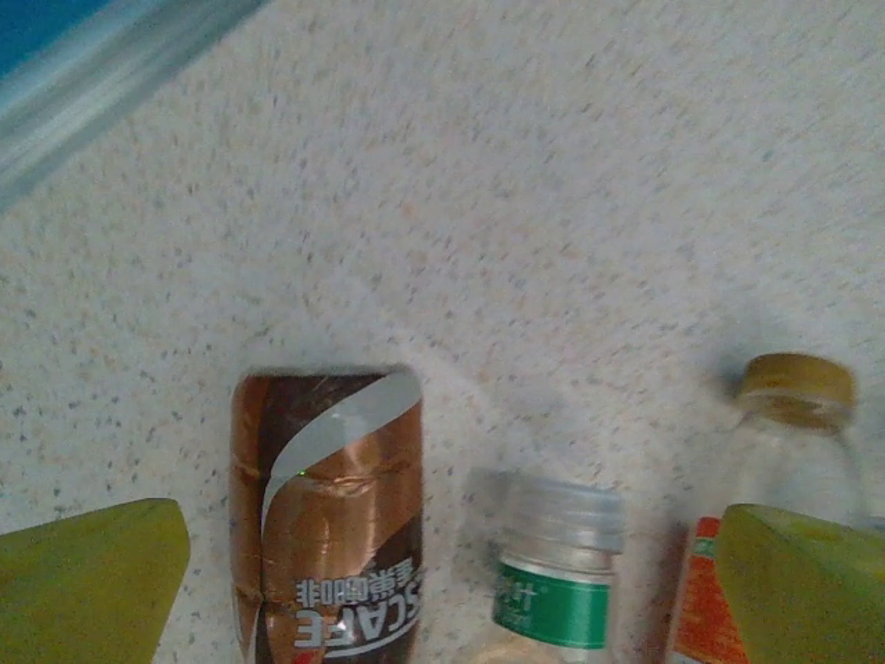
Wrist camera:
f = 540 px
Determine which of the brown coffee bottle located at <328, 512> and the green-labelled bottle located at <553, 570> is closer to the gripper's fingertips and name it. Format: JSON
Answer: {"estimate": "brown coffee bottle"}
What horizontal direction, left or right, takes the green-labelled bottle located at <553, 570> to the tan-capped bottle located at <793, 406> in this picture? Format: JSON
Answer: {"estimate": "right"}
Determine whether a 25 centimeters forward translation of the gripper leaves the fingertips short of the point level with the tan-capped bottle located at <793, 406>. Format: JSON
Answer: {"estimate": false}
